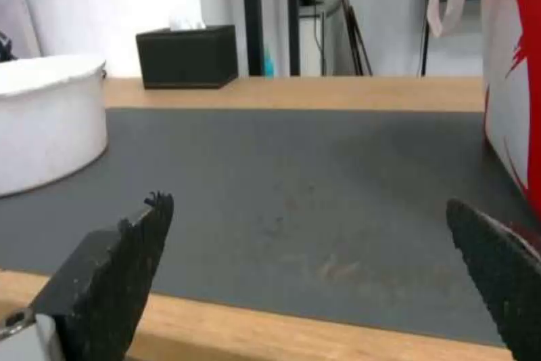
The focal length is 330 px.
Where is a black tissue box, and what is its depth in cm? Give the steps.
Position in the image: (196, 58)
Edges: (140, 61), (236, 55)
Size in pixels = √((236 − 140)² + (61 − 55)²) = 96 px
True size ≈ 22.5 cm
Depth = focal length × true size / size in pixels = 330 × 22.5 / 96 = 77.3 cm
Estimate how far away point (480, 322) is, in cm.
21.5
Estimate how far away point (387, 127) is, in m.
0.489
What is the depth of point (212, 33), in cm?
72.2
